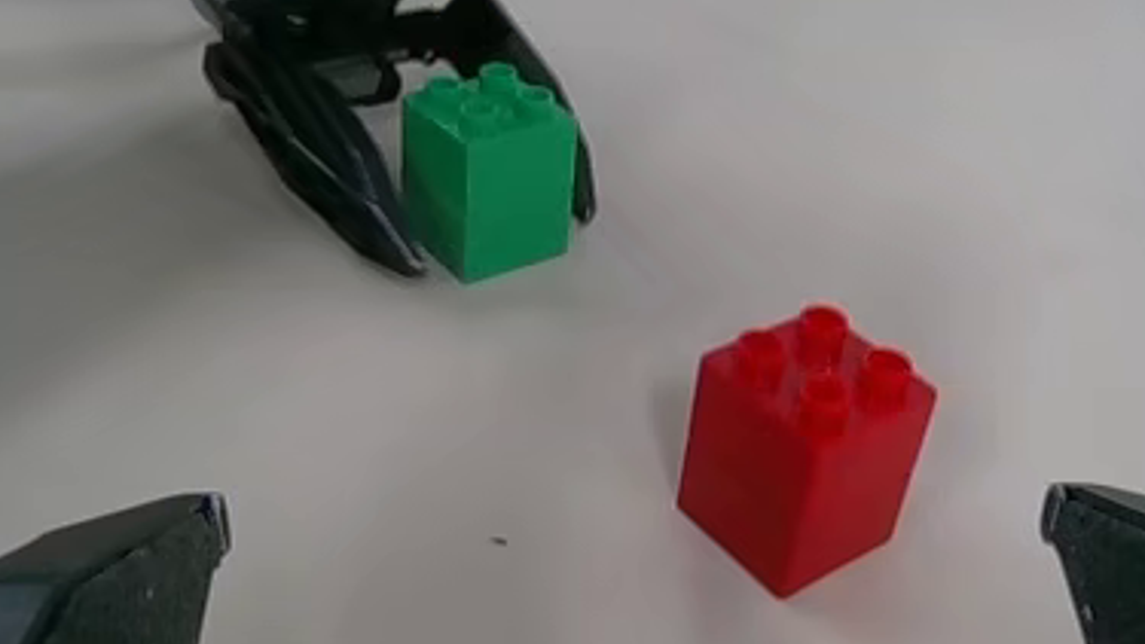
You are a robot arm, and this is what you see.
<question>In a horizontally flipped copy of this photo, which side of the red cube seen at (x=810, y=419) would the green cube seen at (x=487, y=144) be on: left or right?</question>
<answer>right</answer>
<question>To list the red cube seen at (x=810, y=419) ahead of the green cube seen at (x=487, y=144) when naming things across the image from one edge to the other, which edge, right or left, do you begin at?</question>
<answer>right</answer>
